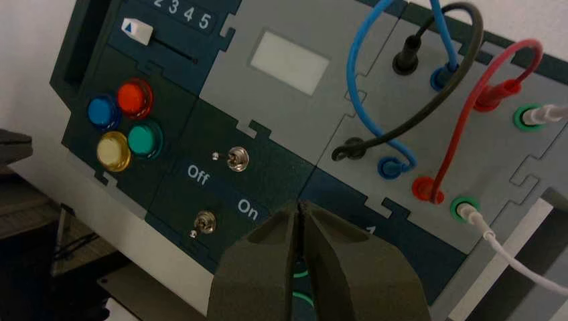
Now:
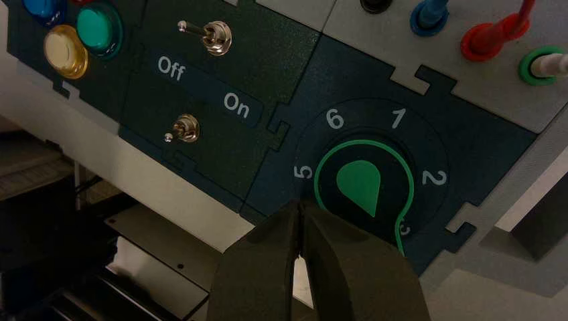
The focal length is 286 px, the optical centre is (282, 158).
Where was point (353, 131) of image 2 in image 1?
hidden
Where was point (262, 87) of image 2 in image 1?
[269, 199]
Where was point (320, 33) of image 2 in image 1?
[315, 166]
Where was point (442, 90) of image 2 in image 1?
[400, 217]
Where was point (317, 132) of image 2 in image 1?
hidden
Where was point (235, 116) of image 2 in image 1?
[246, 217]
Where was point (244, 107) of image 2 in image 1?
[254, 211]
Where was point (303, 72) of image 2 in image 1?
[301, 192]
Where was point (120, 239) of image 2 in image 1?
[110, 300]
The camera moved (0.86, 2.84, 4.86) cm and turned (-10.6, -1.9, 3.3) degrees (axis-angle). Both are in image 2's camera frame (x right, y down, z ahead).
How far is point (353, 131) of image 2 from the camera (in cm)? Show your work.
Same point in image 1: hidden, so can't triangulate
Depth by eye ≈ 13.7 cm
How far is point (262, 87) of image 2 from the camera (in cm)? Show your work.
Same point in image 1: (269, 199)
Lens distortion: small
With the camera's turn undone = (269, 199) rotated by (10.6, 1.9, -3.3) degrees = (279, 146)
Parallax in y = 146 − 87 = 59 px
Pixels from centre = 146 − 158 = -12 px
Depth = (focal length × move down − pixels from centre × move ahead) ÷ parallax = (286 × 2.84 − (-12) × 4.86) ÷ 59 = (812.24 − (-58.32)) ÷ 59 = 870.56 ÷ 59 = 14.8 cm
